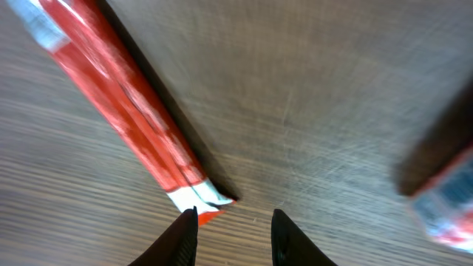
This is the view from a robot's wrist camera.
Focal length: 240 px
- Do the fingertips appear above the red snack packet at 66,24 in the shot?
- No.
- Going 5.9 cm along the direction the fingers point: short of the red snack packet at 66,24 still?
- No.
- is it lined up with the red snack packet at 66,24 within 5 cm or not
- No.
